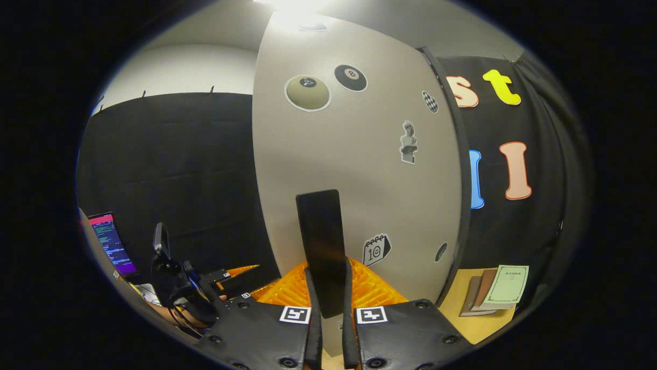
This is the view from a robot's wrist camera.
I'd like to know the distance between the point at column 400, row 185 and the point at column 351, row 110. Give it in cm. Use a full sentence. Between the point at column 400, row 185 and the point at column 351, row 110, the distance is 10.9 cm.
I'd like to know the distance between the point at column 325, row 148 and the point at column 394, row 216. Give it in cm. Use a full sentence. Between the point at column 325, row 148 and the point at column 394, row 216, the distance is 11.3 cm.
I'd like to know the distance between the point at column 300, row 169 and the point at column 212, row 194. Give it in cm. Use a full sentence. Between the point at column 300, row 169 and the point at column 212, row 194, the distance is 76.9 cm.
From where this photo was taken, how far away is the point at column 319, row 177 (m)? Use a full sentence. From the viewpoint of this photo, the point at column 319, row 177 is 0.147 m away.
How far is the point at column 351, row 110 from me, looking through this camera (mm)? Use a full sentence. The distance between the lens and the point at column 351, row 110 is 158 mm.
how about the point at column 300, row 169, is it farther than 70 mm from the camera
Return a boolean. true
